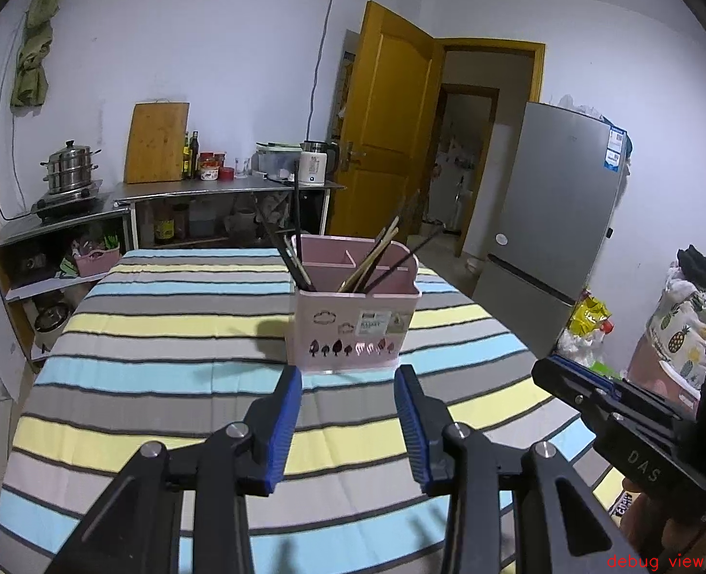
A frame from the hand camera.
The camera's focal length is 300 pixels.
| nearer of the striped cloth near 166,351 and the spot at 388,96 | striped cloth near 166,351 |
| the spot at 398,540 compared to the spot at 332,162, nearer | spot at 398,540 |
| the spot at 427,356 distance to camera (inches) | 15.9 |
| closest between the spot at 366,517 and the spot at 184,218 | spot at 366,517 |
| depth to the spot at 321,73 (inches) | 62.0 |
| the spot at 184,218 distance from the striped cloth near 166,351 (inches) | 52.3 |
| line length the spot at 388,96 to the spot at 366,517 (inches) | 77.8 |
